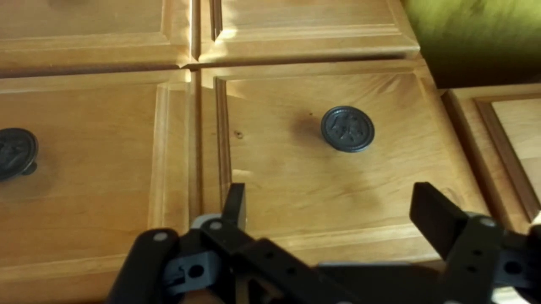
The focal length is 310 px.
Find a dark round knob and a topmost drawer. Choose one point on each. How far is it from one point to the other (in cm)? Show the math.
Dark round knob: pixel (348, 131), depth ≈ 17.7 cm
Topmost drawer: pixel (262, 30), depth ≈ 23.8 cm
Difference across the image ≈ 9.7 cm
Depth difference = 23.8 - 17.7 = 6.1 cm
Total distance = sqrt(difference across the image^2 + depth difference^2) = sqrt(9.7^2 + 6.1^2) = 11.5 cm
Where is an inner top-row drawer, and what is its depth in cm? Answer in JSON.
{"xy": [66, 36], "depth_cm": 22.5}
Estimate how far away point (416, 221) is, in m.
0.154
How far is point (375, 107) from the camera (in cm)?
21.0
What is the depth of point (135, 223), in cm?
16.8
